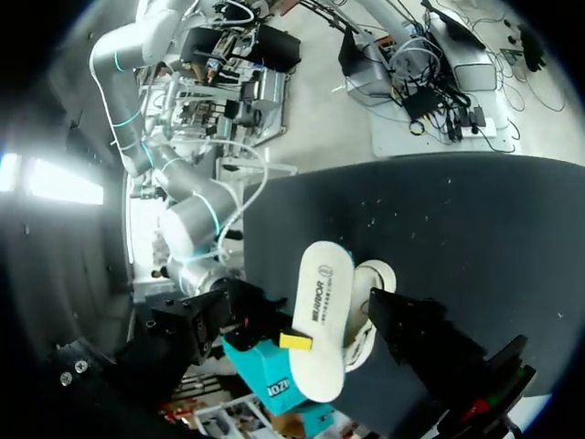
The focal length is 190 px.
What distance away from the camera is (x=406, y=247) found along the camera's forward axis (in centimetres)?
26.6

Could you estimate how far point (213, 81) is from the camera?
5.422 feet

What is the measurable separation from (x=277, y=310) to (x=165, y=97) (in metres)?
1.84

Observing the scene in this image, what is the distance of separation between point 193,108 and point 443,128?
3.73 meters

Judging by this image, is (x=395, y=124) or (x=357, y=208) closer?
(x=357, y=208)

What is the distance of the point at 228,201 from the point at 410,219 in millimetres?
334

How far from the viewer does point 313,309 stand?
20.3 centimetres

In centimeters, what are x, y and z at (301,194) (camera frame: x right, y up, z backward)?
(0.8, 7.2, -45.8)

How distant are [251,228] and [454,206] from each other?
61.5cm

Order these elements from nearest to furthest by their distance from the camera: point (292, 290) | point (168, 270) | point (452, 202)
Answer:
point (452, 202) → point (168, 270) → point (292, 290)

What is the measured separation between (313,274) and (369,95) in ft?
3.28

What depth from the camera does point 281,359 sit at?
1.214 ft

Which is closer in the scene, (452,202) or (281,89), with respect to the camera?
(452,202)

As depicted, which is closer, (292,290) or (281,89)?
(292,290)

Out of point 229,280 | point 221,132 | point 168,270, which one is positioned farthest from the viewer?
point 221,132

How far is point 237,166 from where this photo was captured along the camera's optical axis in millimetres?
1319

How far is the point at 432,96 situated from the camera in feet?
1.98

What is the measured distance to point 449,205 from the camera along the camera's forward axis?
0.21m

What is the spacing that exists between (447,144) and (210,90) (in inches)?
83.05

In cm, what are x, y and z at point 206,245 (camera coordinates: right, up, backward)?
(-17.8, -4.0, -34.5)

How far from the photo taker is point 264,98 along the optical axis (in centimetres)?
155.0

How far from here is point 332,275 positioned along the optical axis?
18.8cm

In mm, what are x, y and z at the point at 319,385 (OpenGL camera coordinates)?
(30, -222, -197)
